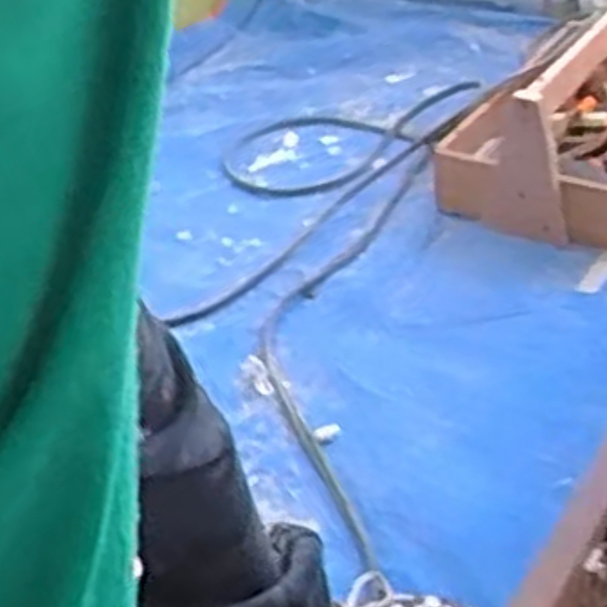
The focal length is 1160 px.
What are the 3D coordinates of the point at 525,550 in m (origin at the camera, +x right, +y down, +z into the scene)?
(0.192, 0.213, 1.034)

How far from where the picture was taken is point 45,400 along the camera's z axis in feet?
0.620

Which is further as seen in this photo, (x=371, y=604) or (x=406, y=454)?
(x=406, y=454)

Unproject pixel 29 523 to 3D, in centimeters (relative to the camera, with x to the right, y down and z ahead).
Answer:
(-4.7, 3.7, 19.9)

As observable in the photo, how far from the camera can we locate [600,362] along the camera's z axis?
1206 millimetres

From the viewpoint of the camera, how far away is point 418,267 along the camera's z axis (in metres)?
1.449

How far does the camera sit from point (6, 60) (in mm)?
171

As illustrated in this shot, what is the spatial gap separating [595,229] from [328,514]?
0.549m

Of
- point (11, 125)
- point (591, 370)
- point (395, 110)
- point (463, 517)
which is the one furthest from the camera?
point (395, 110)

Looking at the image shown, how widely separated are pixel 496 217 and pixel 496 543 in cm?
52.2

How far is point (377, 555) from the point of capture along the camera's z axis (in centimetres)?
106.2

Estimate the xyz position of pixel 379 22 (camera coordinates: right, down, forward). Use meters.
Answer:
(0.137, -0.510, 2.068)

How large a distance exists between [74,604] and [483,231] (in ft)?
4.234

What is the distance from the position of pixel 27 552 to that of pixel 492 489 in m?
0.941

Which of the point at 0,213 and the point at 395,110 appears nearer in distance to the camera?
the point at 0,213

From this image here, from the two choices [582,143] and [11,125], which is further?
[582,143]

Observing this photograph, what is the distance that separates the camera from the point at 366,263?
1.453m

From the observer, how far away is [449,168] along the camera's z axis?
151.9 cm

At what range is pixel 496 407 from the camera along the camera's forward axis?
1194 mm

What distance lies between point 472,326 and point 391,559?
0.346 meters

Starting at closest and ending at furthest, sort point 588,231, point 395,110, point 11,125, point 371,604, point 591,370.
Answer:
point 11,125, point 371,604, point 591,370, point 588,231, point 395,110

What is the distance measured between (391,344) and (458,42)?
0.808 m

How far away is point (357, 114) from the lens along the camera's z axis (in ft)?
6.088
